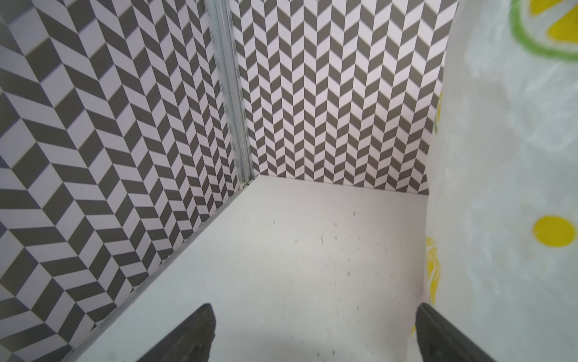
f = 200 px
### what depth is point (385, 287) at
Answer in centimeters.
25.2 cm

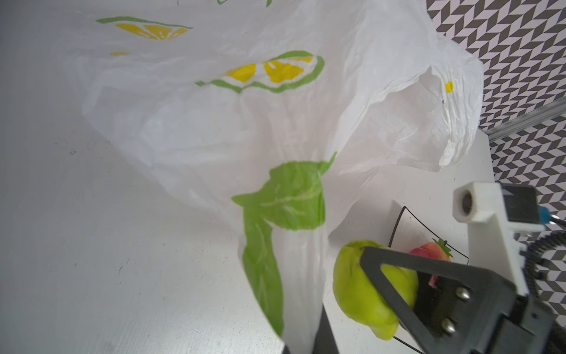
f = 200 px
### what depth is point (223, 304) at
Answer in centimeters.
25.4 cm

